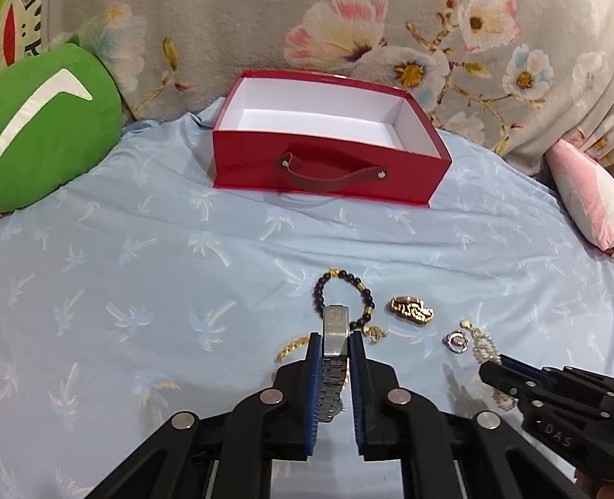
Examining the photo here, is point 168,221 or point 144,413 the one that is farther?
point 168,221

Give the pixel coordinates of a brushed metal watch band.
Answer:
(335, 360)

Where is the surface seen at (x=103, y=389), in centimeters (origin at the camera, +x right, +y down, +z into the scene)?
(-16.4, 10.5, 16.8)

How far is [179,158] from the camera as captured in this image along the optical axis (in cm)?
40.9

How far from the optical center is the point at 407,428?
0.059m

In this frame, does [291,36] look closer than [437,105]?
Yes

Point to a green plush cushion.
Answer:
[37, 132]

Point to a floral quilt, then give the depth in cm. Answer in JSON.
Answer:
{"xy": [383, 28], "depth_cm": 42.1}

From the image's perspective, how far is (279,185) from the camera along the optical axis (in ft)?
1.291

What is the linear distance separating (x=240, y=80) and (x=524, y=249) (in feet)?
1.873

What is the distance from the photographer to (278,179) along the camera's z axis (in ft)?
1.263

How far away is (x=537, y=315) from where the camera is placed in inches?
11.03

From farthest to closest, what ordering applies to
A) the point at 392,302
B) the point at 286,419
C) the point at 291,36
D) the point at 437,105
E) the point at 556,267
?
1. the point at 437,105
2. the point at 291,36
3. the point at 556,267
4. the point at 392,302
5. the point at 286,419

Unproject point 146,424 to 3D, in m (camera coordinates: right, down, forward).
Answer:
(-0.119, 0.122, 0.158)

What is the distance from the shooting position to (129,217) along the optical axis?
0.313 m

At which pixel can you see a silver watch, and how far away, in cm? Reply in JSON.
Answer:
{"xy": [334, 336], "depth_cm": 11.3}

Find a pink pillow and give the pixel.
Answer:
(596, 204)

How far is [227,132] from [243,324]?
225 millimetres

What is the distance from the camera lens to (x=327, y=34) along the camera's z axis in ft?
1.415

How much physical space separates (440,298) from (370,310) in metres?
0.087

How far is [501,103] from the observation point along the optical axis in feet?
1.735

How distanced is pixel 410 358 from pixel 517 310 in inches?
6.94

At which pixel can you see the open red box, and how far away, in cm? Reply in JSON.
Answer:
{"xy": [330, 147], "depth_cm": 34.6}
